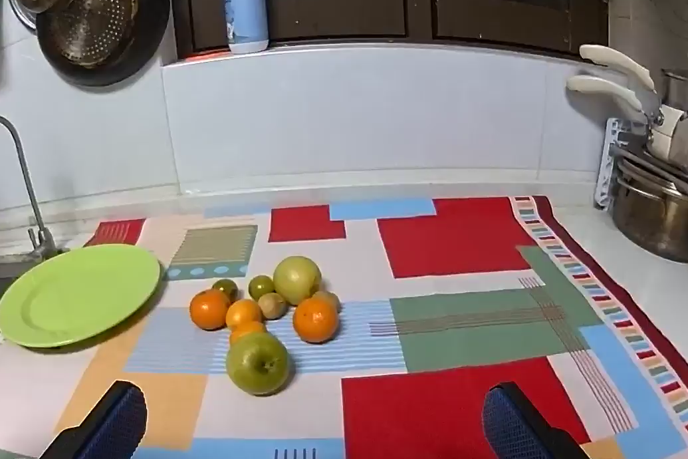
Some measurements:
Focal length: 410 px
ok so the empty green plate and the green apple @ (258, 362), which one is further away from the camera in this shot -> empty green plate
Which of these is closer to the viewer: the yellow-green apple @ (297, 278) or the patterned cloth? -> yellow-green apple
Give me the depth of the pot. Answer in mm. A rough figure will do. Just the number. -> 436
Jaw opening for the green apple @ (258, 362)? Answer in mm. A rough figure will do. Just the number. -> 48
